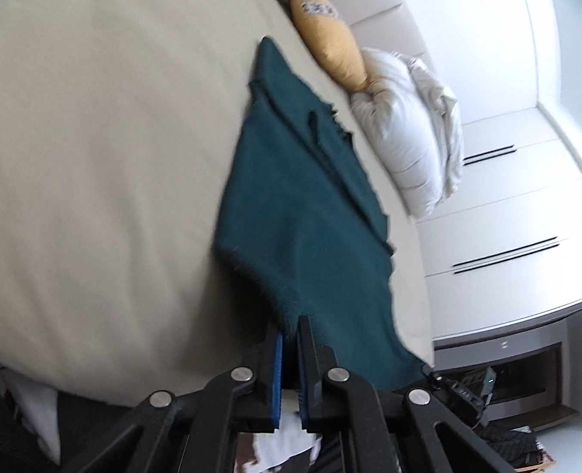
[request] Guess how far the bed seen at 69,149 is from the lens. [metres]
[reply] around 0.093 metres
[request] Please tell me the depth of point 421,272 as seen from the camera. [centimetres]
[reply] around 117.9 centimetres
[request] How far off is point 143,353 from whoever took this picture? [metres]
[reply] around 0.104 metres
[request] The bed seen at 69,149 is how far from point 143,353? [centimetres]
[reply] around 11.0 centimetres
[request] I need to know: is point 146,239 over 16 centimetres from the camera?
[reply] no
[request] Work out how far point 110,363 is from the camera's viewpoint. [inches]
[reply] around 3.5 inches
